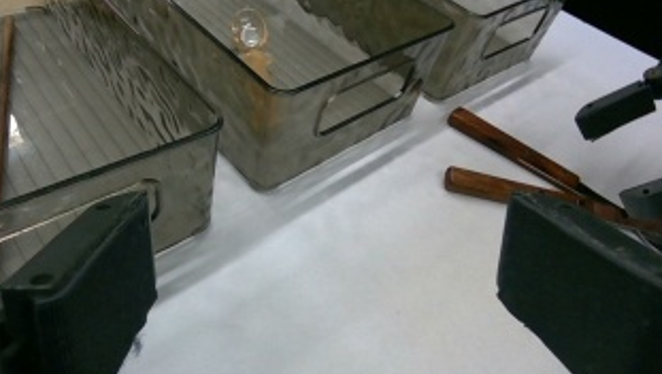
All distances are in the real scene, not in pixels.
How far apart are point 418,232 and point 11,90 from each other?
10.86 inches

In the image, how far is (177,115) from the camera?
0.759ft

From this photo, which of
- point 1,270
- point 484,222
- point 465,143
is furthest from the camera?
point 465,143

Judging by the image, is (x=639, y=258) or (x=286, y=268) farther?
(x=286, y=268)

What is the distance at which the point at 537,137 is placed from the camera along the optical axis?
0.374 metres

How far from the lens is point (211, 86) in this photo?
0.259m

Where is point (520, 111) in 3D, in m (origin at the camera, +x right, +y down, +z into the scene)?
(0.155, -0.062, 0.393)

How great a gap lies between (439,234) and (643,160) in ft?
0.691

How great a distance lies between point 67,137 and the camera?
0.877 ft

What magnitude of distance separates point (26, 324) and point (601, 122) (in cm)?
32.2

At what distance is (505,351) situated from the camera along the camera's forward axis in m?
0.242

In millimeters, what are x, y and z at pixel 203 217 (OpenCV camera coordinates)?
(-67, 16, 239)

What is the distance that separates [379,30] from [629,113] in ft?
0.559

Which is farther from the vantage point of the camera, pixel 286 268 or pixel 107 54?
pixel 107 54

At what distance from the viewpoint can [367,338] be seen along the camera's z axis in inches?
9.04

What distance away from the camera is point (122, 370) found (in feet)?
0.633

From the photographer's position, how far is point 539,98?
1.355 ft

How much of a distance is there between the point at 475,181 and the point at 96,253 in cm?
27.3

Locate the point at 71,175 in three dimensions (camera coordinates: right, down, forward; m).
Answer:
(-0.148, -0.007, 0.250)

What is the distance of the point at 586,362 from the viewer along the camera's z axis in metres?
0.080

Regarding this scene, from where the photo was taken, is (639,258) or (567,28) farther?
(567,28)

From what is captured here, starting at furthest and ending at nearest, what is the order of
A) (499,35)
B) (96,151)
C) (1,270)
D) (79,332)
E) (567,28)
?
1. (567,28)
2. (499,35)
3. (96,151)
4. (1,270)
5. (79,332)

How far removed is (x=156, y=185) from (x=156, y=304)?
0.063 metres
